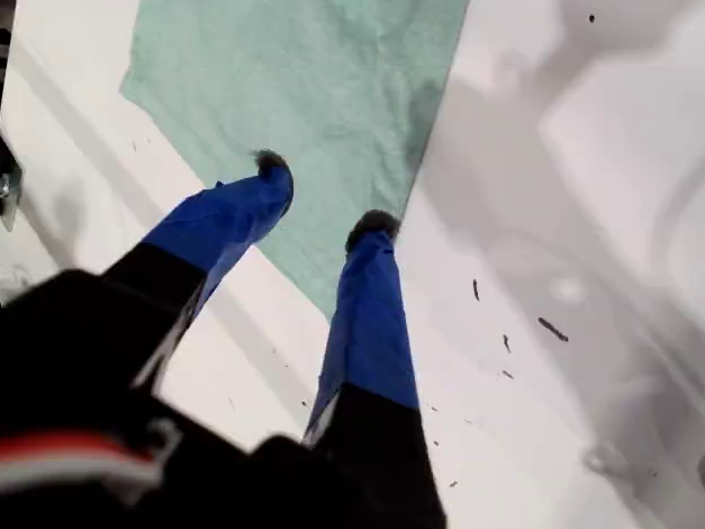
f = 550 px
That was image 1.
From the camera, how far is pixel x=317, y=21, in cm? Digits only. 30.0
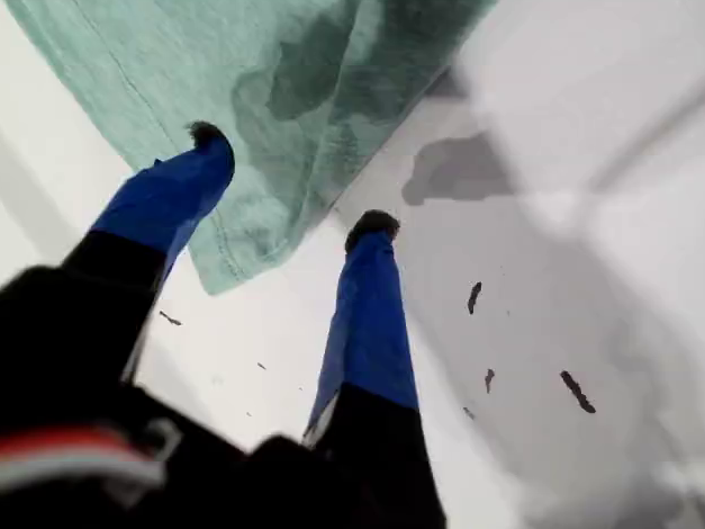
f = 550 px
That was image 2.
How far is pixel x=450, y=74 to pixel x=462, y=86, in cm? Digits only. 0.4
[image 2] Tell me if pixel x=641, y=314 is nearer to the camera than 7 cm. nope
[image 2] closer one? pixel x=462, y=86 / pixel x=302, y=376 pixel x=462, y=86
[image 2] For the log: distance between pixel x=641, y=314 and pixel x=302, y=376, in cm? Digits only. 12.2
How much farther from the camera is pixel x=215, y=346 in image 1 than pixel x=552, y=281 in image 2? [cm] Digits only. 27.2
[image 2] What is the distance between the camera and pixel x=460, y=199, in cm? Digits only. 14.9
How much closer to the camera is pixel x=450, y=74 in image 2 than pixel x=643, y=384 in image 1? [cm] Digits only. 11.5
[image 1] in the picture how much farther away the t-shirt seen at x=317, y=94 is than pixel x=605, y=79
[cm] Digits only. 8.2
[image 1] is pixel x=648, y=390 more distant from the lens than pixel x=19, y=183 nope
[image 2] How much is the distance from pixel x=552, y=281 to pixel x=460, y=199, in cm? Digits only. 3.3
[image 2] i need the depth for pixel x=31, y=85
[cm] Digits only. 19.6
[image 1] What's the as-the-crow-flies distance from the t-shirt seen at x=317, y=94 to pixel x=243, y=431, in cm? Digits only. 25.7
